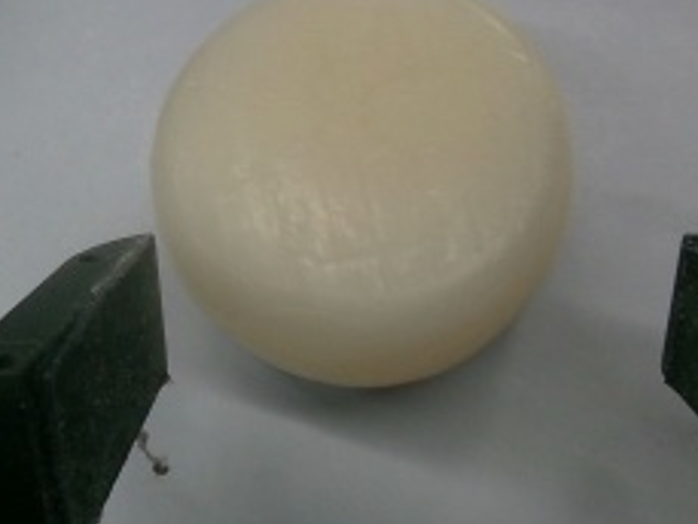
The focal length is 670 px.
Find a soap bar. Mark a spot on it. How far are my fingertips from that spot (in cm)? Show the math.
Where the fingertips would meet: at (414, 275), depth ≈ 11.2 cm
Soap bar: at (361, 147), depth ≈ 9.1 cm
Forward = object depth − fingertip depth = 9.1 − 11.2 = -2.1 cm
Right of the fingertips ≈ -0.9 cm
Down from the fingertips ≈ -1.9 cm
Straight-line distance = √(forward² + right² + down²) = √((-2.1)² + (-0.9)² + (-1.9)²) = 3.0 cm
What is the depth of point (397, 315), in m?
0.087
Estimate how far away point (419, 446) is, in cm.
11.2
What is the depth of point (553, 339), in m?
0.115
